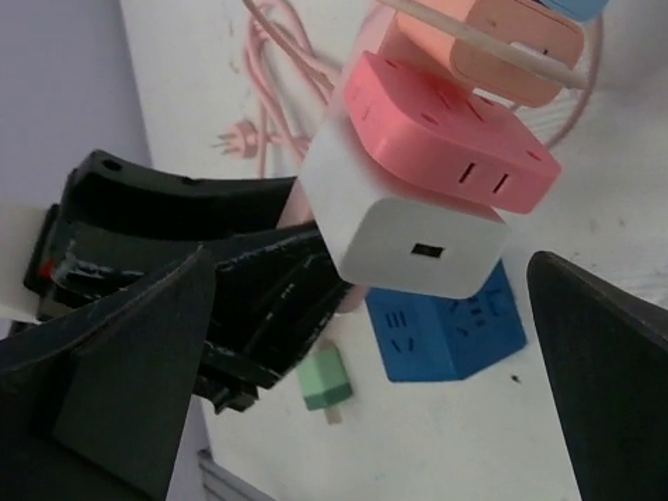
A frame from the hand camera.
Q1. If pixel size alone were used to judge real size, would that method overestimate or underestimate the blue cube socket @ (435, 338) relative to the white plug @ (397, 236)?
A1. underestimate

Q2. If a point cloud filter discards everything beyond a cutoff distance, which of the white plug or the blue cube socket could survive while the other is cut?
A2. the white plug

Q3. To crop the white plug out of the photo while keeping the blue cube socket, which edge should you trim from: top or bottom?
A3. top

